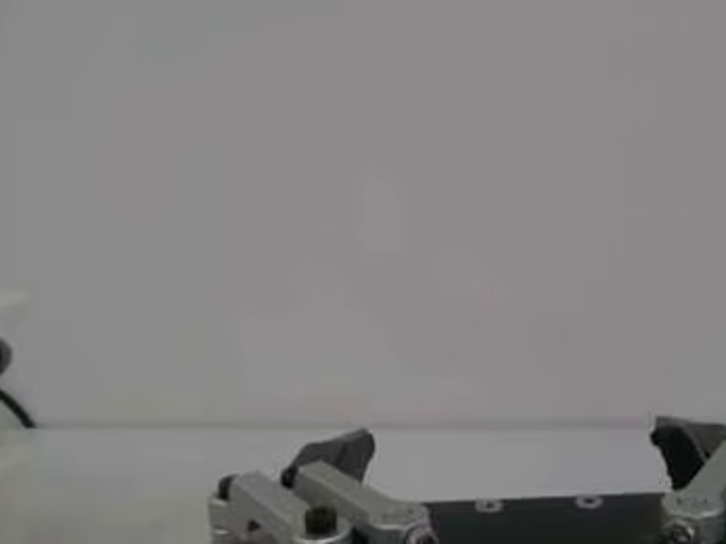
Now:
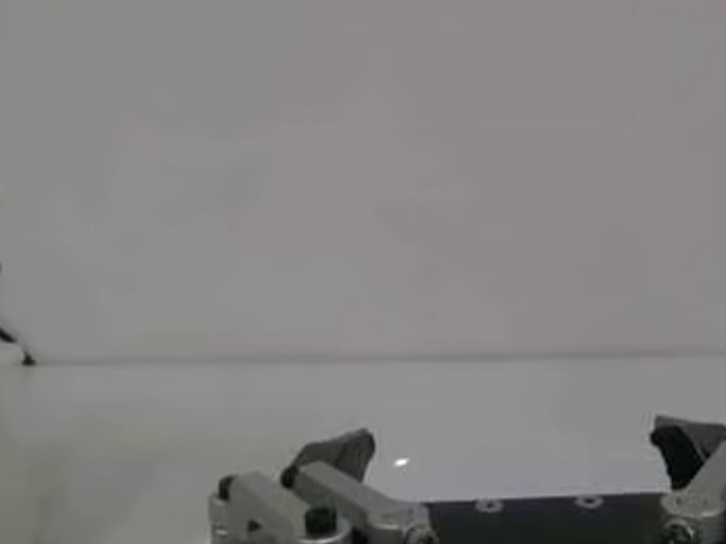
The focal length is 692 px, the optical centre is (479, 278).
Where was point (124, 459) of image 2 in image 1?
[122, 532]
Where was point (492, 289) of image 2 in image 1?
[488, 360]
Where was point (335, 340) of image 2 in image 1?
[333, 406]
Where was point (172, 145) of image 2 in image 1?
[179, 216]
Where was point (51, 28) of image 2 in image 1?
[66, 103]
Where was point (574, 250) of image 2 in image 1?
[569, 322]
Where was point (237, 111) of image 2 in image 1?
[243, 185]
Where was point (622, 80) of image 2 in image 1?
[616, 162]
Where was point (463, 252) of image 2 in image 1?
[460, 323]
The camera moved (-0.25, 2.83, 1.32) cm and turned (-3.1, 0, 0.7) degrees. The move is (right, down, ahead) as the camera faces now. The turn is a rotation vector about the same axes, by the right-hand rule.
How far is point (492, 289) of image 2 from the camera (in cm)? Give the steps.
Match in image 1: (488, 360)
Lens distortion: small
With the camera's turn undone = (488, 360) rotated by (3.1, 0, -0.7) degrees = (489, 322)
Parallax in y = 322 - 289 = 33 px
Pixels from centre = 322 - 278 = 44 px
Depth = (focal length * move down - pixels from centre * move ahead) / parallax = (692 * 2.83 - 44 * 1.32) / 33 = (1958.36 - 58.08) / 33 = 1900.28 / 33 = 57.6 cm
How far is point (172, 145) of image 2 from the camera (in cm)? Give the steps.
Match in image 1: (179, 216)
Lens distortion: small
With the camera's turn undone = (179, 216) rotated by (3.1, 0, -0.7) degrees = (176, 182)
Parallax in y = 182 - 145 = 37 px
Pixels from centre = 182 - 278 = -96 px
Depth = (focal length * move down - pixels from centre * move ahead) / parallax = (692 * 2.83 - (-96) * 1.32) / 37 = (1958.36 - (-126.72)) / 37 = 2085.08 / 37 = 56.4 cm
